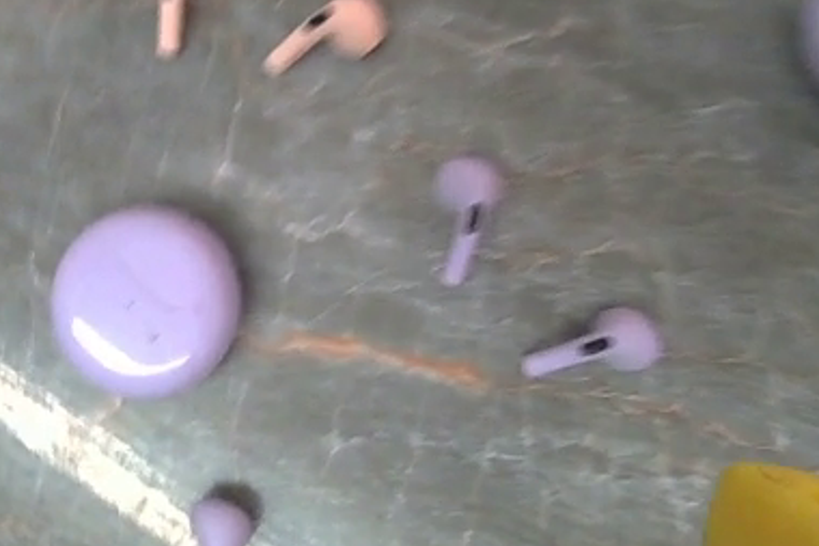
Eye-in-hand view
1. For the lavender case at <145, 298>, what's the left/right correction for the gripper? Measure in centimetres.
4.9 cm left
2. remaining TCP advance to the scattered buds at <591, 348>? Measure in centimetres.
Approximately 9.8 cm
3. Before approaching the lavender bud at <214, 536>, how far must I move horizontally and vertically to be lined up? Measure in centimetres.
3.3 cm left, 10.2 cm down
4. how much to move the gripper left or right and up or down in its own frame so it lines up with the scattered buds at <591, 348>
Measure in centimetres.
6.1 cm right, 5.4 cm down
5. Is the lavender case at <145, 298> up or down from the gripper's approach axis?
Down
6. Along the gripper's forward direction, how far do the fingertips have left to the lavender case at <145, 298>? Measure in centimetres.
Approximately 10.8 cm
